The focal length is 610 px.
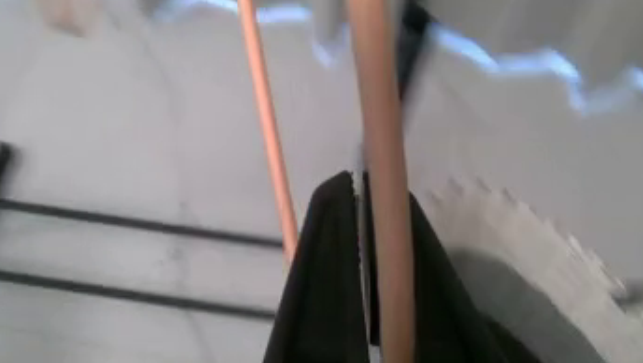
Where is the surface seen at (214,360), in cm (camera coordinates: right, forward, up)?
(-19.4, 107.2, -32.1)

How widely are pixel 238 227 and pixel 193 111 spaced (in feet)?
0.952

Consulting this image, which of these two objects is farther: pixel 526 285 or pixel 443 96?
pixel 443 96

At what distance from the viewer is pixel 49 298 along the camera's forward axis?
1.103 meters

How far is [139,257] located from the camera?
115.0 cm

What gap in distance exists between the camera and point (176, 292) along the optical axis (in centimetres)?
112.5

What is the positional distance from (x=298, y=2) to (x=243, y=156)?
0.392 meters

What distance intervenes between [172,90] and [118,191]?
262mm

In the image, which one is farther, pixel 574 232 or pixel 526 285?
pixel 574 232

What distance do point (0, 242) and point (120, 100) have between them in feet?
1.254

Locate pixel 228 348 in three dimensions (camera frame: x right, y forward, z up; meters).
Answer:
(-0.168, 1.083, -0.303)

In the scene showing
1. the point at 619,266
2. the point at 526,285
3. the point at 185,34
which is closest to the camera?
the point at 526,285

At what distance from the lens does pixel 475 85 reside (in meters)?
1.387

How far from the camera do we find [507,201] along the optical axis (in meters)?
0.768

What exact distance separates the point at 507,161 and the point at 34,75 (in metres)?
1.042

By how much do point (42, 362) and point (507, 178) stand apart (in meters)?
0.972

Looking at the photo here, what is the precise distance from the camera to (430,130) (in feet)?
4.345

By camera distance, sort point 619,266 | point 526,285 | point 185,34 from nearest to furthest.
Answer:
point 526,285 < point 619,266 < point 185,34

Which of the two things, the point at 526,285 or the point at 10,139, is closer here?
the point at 526,285

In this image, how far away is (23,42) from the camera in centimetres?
136.3

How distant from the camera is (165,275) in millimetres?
1138

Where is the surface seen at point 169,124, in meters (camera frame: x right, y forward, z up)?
(-0.325, 1.289, 0.121)

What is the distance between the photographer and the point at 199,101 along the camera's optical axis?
4.329 feet
